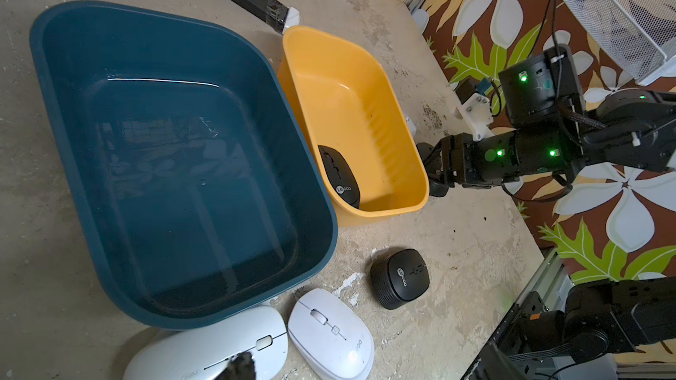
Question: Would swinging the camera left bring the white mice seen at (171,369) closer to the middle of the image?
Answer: yes

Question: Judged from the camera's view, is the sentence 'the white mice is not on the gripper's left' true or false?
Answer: false

